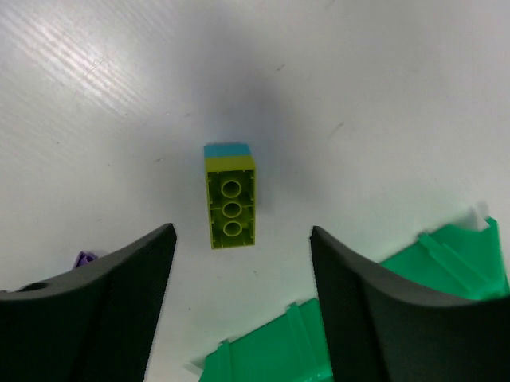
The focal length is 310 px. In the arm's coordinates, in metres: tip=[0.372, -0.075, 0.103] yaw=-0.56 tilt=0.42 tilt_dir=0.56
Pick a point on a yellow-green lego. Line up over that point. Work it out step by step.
Yellow-green lego: pixel (229, 173)
Spot straight below the gripper: (228, 178)
Offset right in the image ~ 0.001 m
Offset up in the image ~ 0.002 m
Image right, in the arm's axes = (cos(yaw), sin(yaw)) = (cos(-0.56), sin(-0.56)) = (0.847, -0.531)
Image up, in the arm's axes = (-sin(yaw), cos(yaw)) = (0.531, 0.847)
Move = offset right * image right + offset up * image up = 0.001 * (0.847, -0.531) + 0.002 * (0.531, 0.847) = (0.002, 0.001) m
Target = tip + move = (0.372, -0.075) + (0.002, 0.001) = (0.374, -0.074) m
Length of the move = sqrt(0.002**2 + 0.001**2) = 0.002 m
Already lined up (within 0.02 m)? 0.002 < 0.02, so yes
